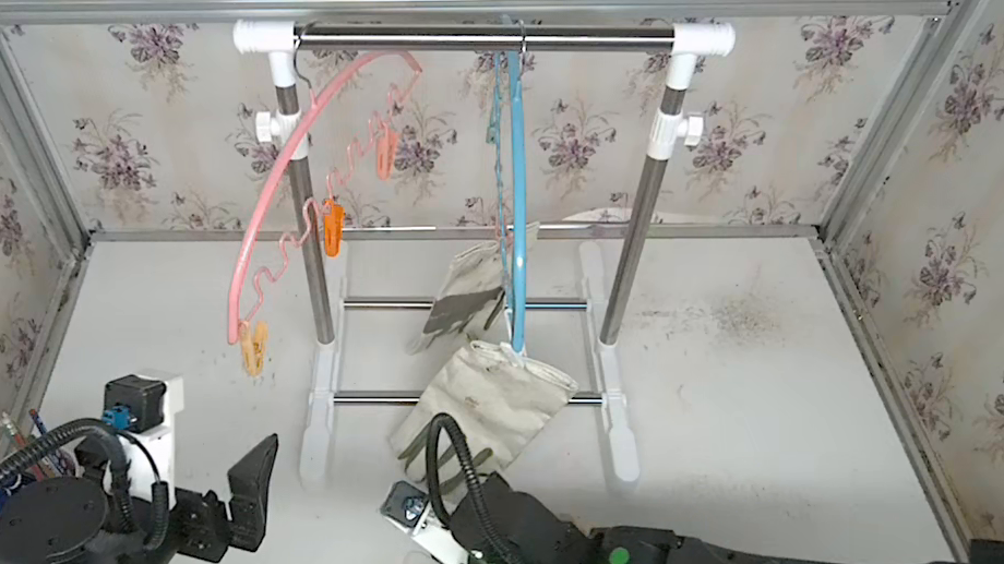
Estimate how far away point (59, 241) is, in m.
1.230
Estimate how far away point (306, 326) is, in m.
1.013
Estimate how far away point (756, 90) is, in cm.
110.7
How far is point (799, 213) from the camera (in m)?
1.276
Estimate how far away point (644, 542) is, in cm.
58.0
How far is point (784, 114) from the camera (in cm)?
114.0
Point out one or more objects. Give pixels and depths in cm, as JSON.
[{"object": "pink wavy hanger", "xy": [237, 266], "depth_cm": 72.5}, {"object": "pink clothes peg on pink hanger", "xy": [386, 144], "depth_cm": 92.6}, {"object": "orange clothes peg", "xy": [334, 228], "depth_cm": 87.2}, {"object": "white and steel drying rack", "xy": [279, 44], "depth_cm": 70.2}]
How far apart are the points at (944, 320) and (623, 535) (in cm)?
72.2
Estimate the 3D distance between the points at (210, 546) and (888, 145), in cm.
105.8
